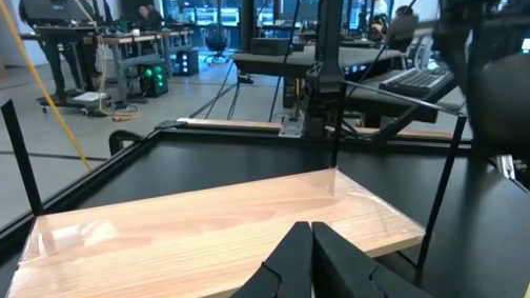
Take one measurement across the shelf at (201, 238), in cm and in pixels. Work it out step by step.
Actual span ≈ 40.2 cm
Opposite edges: (7, 295), (367, 190)
Span in the image = √((367 − 7)² + (295 − 190)²) = 375 px
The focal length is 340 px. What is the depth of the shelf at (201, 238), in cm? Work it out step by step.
Distance from the camera = focal length × actual span / span in the image = 340 × 40.2 / 375 = 36.4 cm
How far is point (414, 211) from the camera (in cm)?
50.7
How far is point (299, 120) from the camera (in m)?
0.849
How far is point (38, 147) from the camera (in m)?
3.126
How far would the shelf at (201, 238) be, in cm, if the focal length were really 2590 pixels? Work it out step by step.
Distance from the camera = focal length × actual span / span in the image = 2590 × 40.2 / 375 = 277.6 cm
